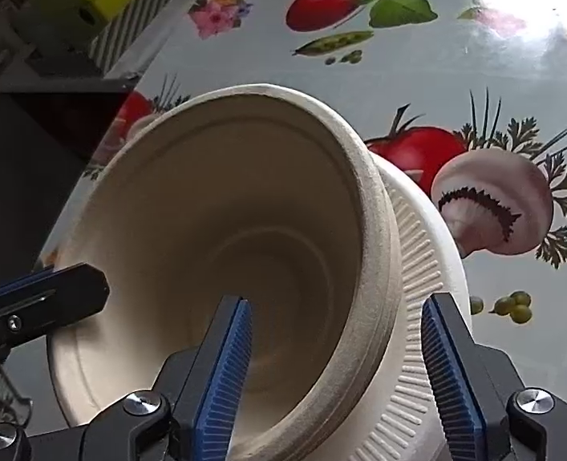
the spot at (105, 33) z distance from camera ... 0.465m
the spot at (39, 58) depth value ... 0.593m
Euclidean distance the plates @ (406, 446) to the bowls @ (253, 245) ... 0.094m
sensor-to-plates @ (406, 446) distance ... 0.140m
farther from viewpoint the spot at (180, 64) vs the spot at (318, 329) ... the spot at (180, 64)
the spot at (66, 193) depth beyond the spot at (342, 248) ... 0.939m
